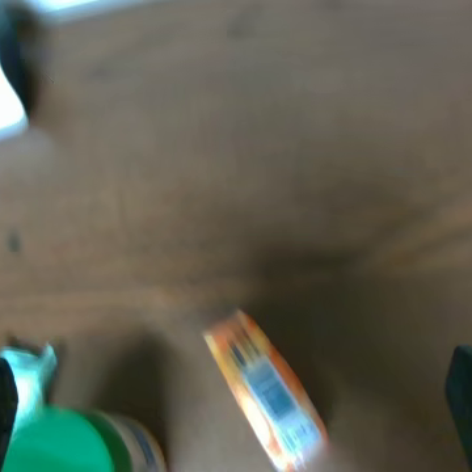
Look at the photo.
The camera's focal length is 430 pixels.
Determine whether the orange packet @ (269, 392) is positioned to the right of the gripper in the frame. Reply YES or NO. YES
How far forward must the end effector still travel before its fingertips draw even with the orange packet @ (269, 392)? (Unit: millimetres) 82 mm more.
